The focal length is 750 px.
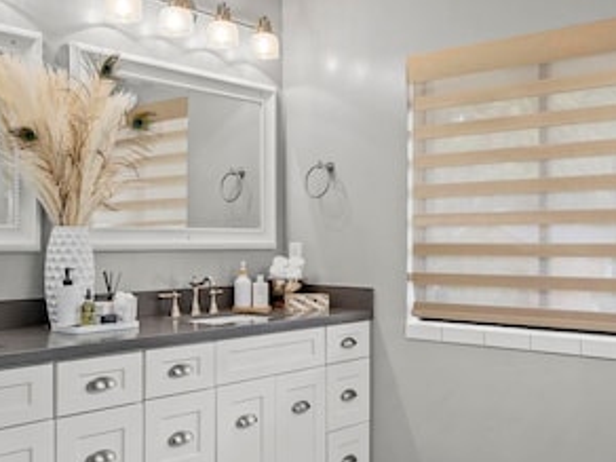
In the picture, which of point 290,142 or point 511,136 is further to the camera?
point 290,142

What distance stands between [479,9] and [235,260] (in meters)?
1.73

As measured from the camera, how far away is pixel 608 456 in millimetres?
2937

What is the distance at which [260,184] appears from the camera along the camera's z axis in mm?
4014

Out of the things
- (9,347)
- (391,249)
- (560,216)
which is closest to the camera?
(9,347)

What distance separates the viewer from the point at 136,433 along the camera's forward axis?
2712 mm

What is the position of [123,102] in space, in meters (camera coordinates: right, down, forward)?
(-0.72, -0.50, 3.00)

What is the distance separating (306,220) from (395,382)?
988 mm

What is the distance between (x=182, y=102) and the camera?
3.67 metres

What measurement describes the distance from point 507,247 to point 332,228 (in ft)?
3.27

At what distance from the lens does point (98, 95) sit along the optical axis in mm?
2953

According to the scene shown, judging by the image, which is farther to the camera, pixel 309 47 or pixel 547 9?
pixel 309 47

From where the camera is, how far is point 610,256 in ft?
9.69

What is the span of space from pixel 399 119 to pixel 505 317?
1088mm

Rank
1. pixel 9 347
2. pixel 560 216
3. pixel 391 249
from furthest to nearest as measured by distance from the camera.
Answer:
pixel 391 249 → pixel 560 216 → pixel 9 347

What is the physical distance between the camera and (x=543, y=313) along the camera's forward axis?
10.4 feet

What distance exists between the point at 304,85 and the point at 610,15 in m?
1.64

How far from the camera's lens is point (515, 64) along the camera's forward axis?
128 inches

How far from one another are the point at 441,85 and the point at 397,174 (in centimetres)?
47

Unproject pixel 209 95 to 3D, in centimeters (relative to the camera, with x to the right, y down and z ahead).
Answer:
(-48, -67, 378)

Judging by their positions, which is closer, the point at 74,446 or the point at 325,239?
the point at 74,446

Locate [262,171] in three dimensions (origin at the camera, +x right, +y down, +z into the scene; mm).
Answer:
(-234, -313, 4022)

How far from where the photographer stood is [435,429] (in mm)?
3484
